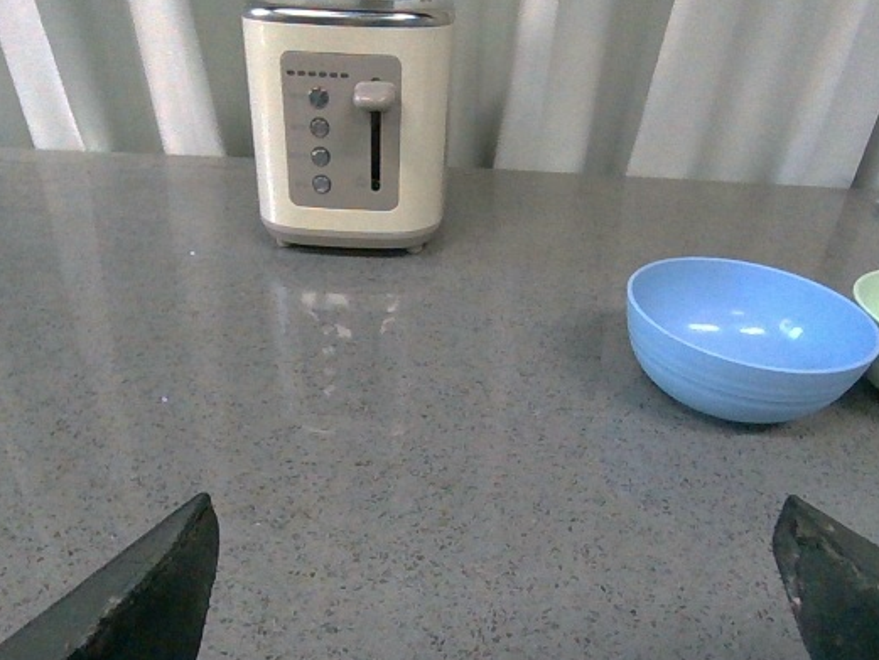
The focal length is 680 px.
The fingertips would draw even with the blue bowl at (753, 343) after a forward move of 296 millimeters.
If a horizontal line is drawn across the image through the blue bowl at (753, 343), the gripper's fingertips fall below it.
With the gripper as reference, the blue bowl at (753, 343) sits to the right.
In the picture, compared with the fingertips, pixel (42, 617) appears lower.
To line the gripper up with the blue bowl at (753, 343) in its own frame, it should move 197 millimeters to the right and 122 millimeters down.
